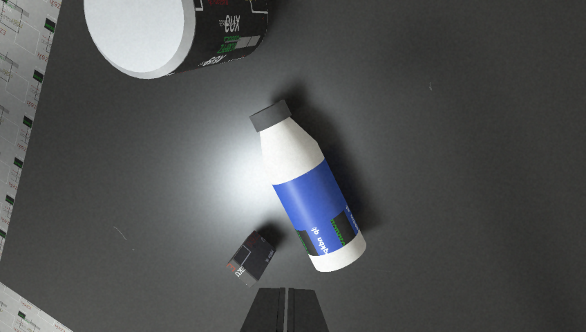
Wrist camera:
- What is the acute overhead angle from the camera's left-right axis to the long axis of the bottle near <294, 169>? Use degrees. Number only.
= 63
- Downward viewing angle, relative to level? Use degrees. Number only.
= 65
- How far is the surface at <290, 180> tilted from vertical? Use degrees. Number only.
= 88
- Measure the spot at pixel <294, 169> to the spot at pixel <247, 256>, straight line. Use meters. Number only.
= 0.097
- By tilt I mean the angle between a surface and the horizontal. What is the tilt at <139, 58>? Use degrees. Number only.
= 0
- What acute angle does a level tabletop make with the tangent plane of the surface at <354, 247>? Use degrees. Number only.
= 56
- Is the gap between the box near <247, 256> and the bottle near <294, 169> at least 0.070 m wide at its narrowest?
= No
